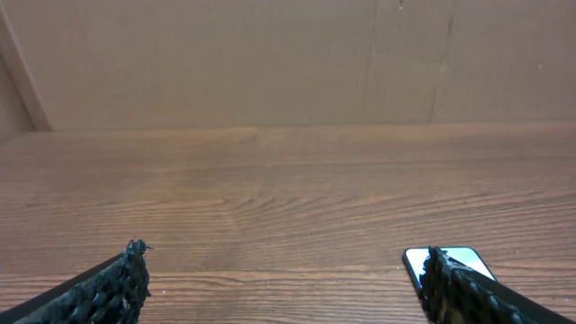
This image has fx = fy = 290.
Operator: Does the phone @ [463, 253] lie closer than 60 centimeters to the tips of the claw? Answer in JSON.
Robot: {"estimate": true}
